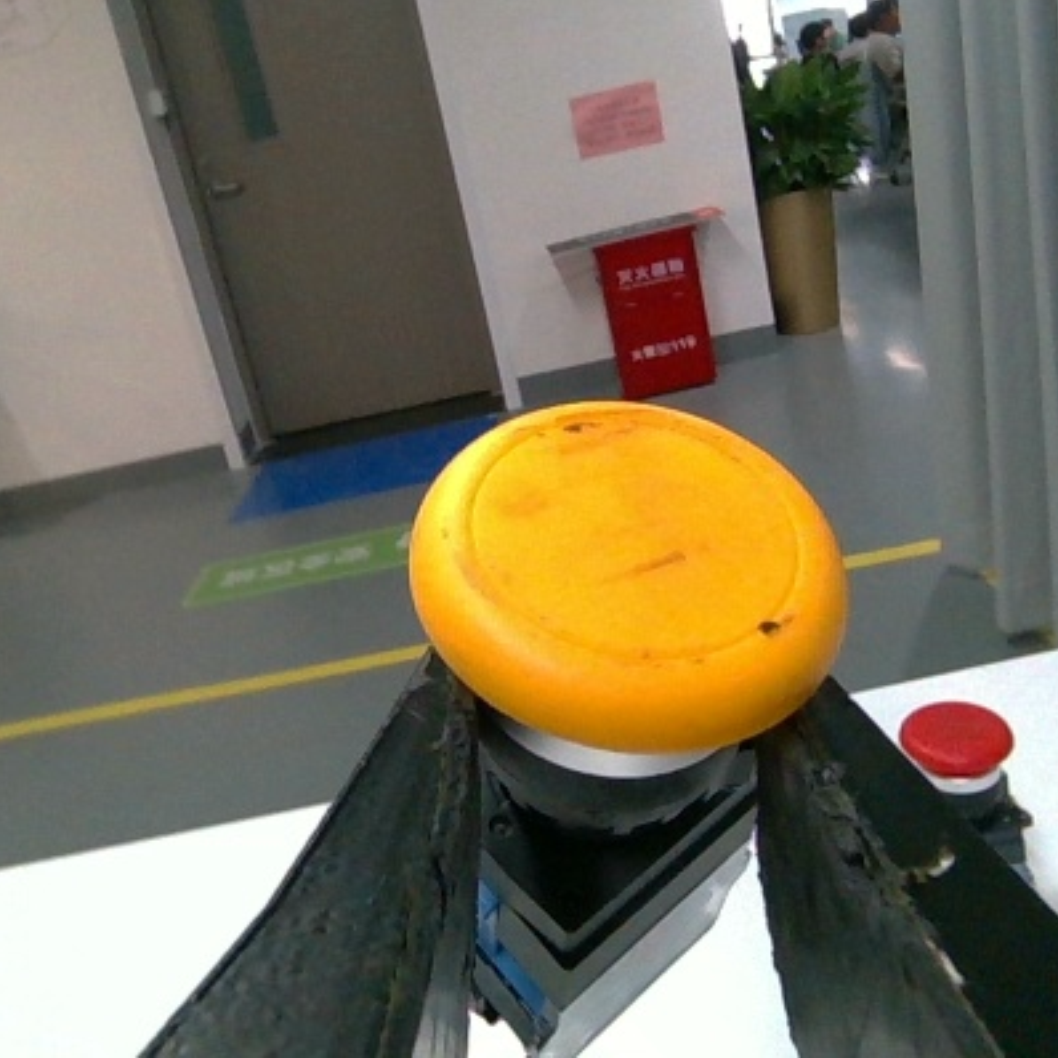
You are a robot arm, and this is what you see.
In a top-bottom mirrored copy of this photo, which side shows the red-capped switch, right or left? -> right
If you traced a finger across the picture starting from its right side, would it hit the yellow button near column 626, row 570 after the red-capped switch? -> yes
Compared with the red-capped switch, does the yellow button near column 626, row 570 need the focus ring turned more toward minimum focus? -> yes
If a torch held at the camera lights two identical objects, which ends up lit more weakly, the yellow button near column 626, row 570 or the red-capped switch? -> the red-capped switch
